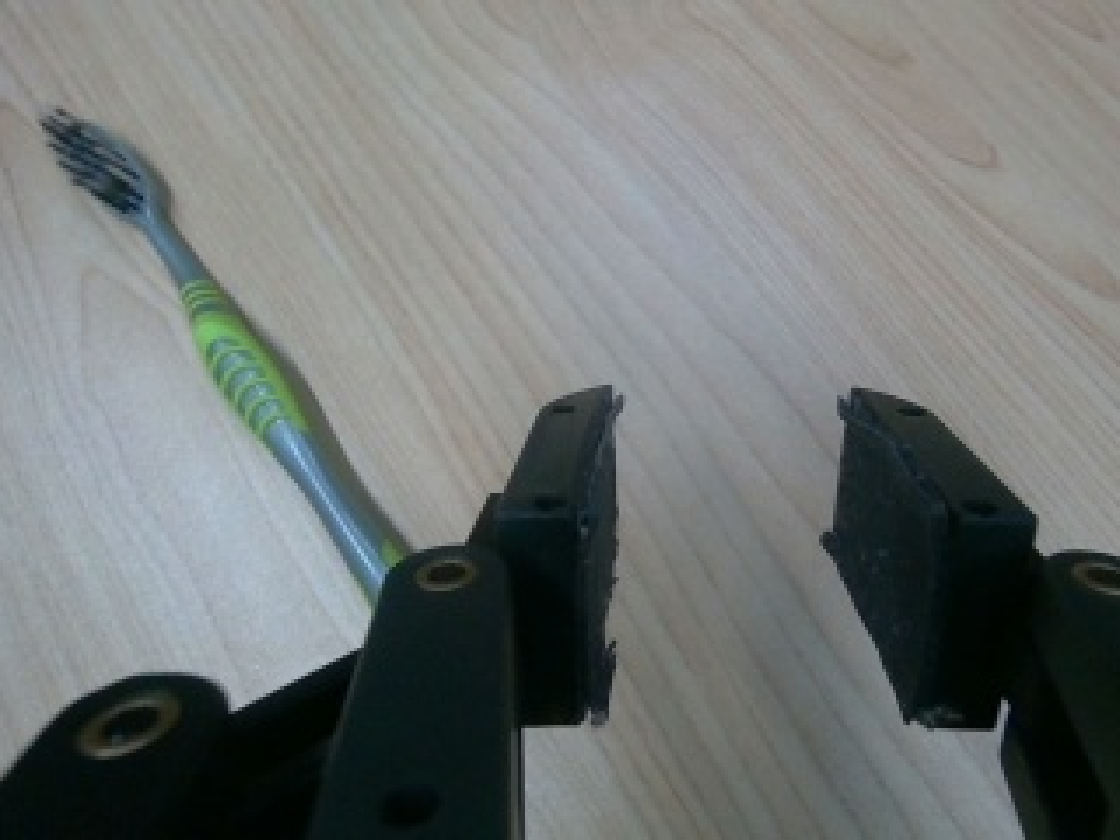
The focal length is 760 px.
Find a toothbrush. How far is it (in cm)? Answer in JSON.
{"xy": [106, 166], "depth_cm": 18.5}
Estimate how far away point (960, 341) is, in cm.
19.9
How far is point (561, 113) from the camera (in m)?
0.213
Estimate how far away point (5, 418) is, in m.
0.175
